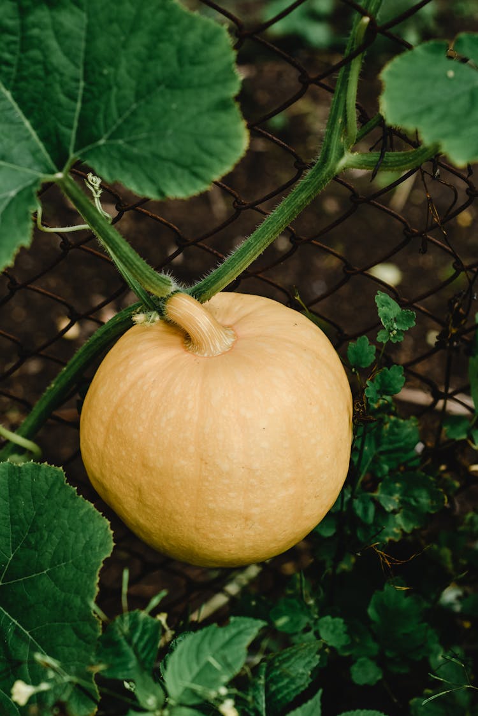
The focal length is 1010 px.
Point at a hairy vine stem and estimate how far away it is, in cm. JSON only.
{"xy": [116, 242], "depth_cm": 69.2}
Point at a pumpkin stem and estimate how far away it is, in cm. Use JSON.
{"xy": [199, 326], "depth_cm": 74.3}
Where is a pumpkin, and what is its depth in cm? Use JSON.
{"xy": [220, 428], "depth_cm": 71.2}
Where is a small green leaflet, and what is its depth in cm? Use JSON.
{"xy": [208, 659], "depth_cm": 60.6}
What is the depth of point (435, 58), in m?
0.62
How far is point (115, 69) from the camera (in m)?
0.63
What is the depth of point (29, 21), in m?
0.63
